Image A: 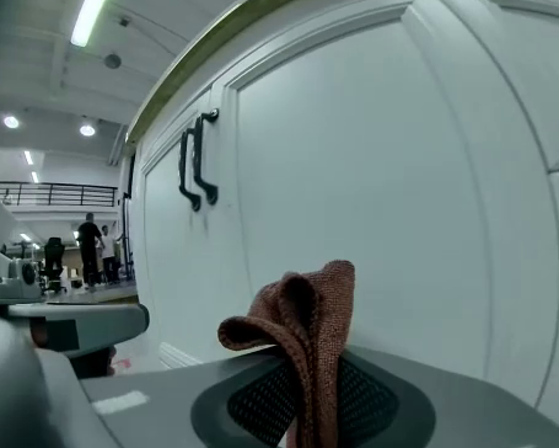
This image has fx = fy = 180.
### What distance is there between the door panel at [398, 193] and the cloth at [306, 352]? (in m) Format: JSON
{"result_m": 0.106}

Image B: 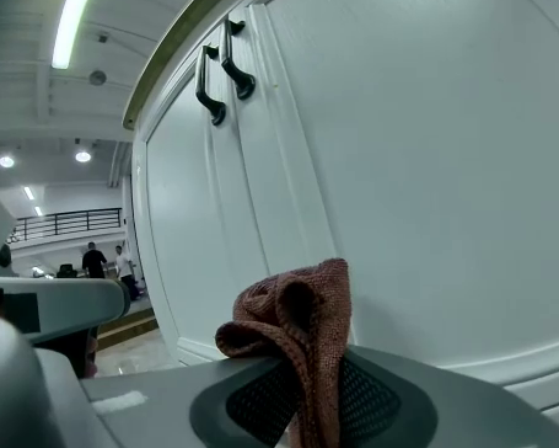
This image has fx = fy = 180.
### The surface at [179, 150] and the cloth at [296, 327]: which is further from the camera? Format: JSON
{"result": "surface at [179, 150]"}

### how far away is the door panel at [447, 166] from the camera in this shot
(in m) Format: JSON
{"result_m": 0.062}

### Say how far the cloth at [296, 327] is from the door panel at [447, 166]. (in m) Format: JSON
{"result_m": 0.105}

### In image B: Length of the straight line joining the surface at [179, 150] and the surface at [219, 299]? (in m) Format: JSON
{"result_m": 0.185}

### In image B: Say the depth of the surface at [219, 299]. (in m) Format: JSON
{"result_m": 0.172}

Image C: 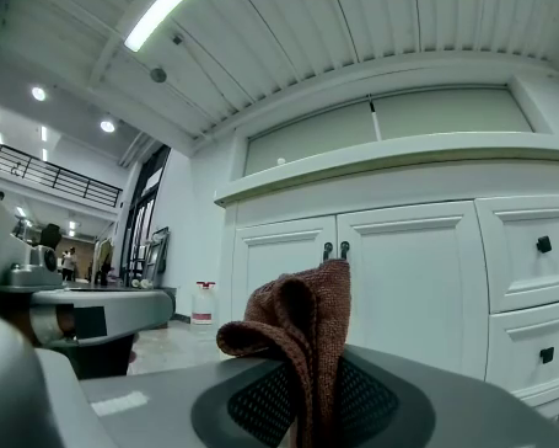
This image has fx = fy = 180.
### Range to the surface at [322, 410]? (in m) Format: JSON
{"result_m": 0.065}

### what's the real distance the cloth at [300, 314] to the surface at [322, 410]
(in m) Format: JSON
{"result_m": 0.054}

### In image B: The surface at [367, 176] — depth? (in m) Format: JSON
{"result_m": 0.086}

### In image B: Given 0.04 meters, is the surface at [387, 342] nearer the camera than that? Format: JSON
{"result": false}

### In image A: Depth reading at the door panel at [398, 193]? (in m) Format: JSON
{"result_m": 0.100}

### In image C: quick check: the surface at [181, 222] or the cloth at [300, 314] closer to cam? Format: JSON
{"result": "cloth at [300, 314]"}

